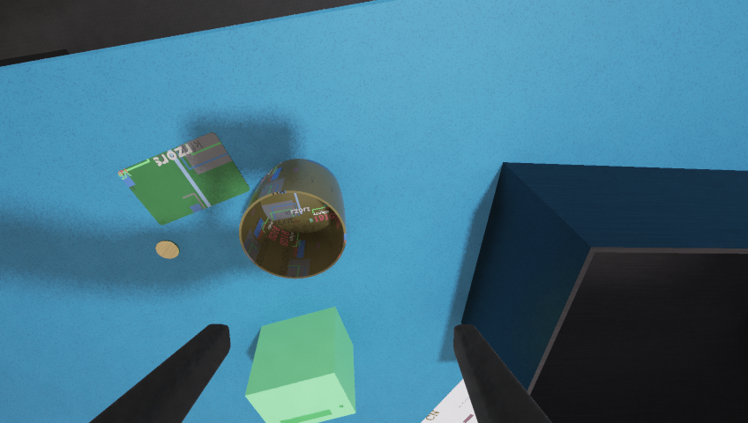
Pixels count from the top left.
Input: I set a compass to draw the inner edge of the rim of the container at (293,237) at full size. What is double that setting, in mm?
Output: 70 mm
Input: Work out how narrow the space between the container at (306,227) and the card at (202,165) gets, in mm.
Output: 9 mm
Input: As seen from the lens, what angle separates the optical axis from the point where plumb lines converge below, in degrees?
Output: 30 deg
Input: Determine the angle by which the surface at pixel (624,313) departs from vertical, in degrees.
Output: 90 deg
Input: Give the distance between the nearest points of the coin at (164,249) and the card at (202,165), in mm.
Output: 16 mm
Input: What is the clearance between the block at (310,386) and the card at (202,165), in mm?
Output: 142 mm
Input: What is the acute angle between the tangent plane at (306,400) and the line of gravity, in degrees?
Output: 90 deg
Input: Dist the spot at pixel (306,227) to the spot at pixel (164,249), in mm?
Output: 128 mm
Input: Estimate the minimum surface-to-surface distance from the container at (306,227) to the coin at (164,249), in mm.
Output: 87 mm
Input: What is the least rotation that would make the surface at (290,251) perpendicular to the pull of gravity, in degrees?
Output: 88 deg
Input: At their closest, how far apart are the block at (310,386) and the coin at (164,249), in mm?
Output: 112 mm
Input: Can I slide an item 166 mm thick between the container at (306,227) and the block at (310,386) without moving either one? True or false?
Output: false
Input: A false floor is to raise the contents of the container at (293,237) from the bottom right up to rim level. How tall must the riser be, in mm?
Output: 56 mm
